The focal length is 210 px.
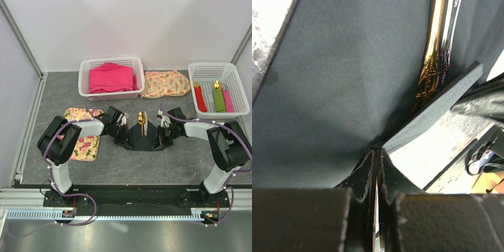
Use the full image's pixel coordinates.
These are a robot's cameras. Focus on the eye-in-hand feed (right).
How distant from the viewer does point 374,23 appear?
3.63 inches

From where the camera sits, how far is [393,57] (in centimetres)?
11.1

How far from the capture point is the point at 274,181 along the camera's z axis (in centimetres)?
10.4

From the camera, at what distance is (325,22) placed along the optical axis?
7.7 centimetres

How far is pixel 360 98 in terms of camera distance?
11.2 centimetres

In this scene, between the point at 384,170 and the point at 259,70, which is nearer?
the point at 259,70

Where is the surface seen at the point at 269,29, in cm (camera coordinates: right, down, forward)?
(-3.5, -3.1, 6.6)

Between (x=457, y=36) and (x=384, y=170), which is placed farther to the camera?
(x=457, y=36)

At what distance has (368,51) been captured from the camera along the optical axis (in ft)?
0.321

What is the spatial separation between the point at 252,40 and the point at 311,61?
0.022m

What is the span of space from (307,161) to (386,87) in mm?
61

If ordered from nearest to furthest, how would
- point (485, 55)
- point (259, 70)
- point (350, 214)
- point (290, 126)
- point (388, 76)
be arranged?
point (350, 214) → point (259, 70) → point (290, 126) → point (388, 76) → point (485, 55)

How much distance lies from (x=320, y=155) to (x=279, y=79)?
52 millimetres

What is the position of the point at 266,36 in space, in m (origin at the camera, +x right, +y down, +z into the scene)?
(-0.036, -0.029, 0.067)

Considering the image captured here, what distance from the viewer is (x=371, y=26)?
9.2cm

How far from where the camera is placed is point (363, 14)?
0.282 ft

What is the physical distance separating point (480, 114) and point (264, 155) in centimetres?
17.7

